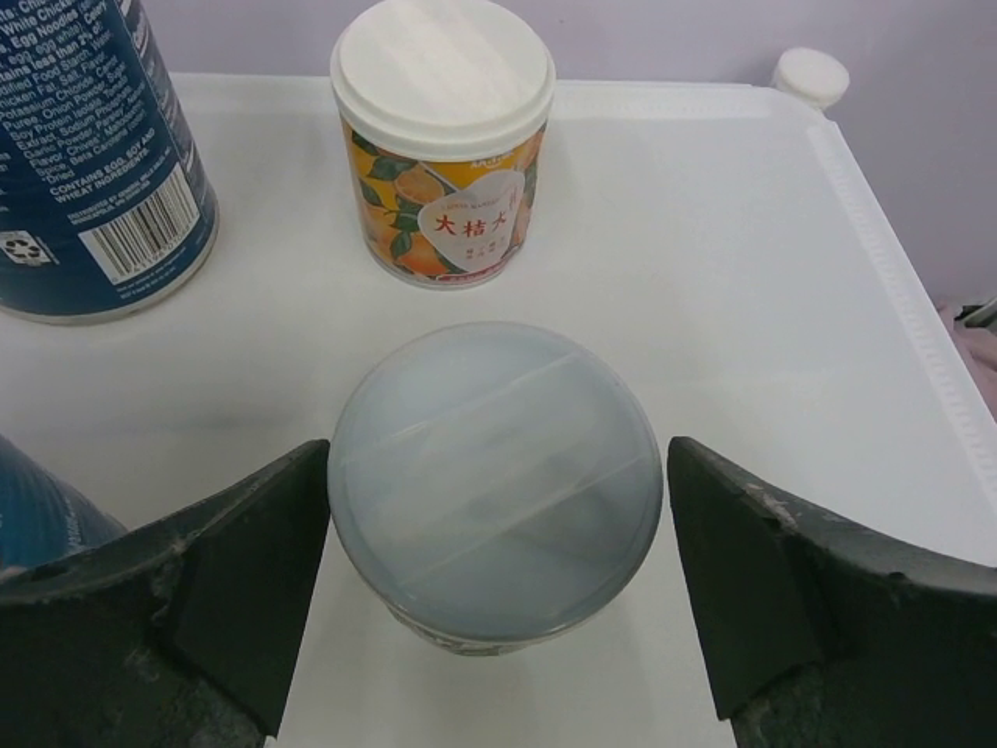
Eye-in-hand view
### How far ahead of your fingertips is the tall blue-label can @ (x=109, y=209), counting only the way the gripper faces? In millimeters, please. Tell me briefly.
To be level with the tall blue-label can @ (x=109, y=209), the gripper must still advance 65 millimeters.

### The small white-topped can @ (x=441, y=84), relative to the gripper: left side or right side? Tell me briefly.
Compared with the jaws, the small white-topped can @ (x=441, y=84) is off to the left.

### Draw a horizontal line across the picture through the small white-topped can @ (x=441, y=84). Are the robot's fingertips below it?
Yes.

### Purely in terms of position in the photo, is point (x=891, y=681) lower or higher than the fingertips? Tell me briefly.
Point (x=891, y=681) is lower in the photo.

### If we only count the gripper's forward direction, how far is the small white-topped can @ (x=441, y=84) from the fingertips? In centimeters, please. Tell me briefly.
The axial distance from the jaws to the small white-topped can @ (x=441, y=84) is 9.1 centimeters.

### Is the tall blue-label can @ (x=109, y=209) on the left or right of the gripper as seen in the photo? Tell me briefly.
Aligning the TCP with the tall blue-label can @ (x=109, y=209) requires a shift to the left.

